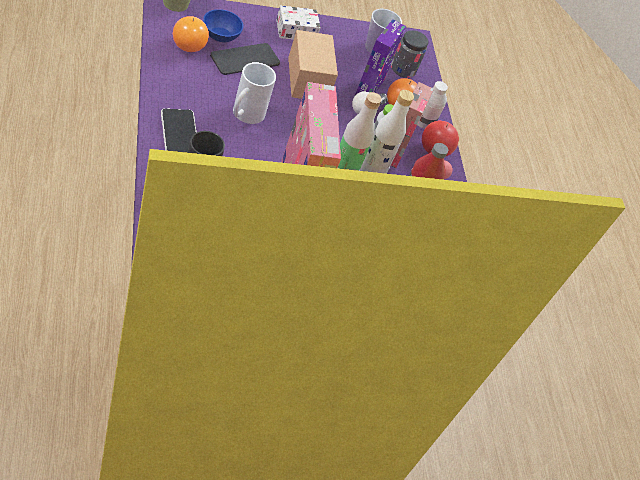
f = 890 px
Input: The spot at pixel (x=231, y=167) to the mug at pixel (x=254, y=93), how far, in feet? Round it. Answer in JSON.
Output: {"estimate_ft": 2}
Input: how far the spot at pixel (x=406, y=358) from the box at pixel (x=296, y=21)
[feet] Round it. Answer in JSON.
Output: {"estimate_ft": 3}
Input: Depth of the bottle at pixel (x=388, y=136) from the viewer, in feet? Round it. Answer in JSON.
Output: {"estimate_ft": 6}
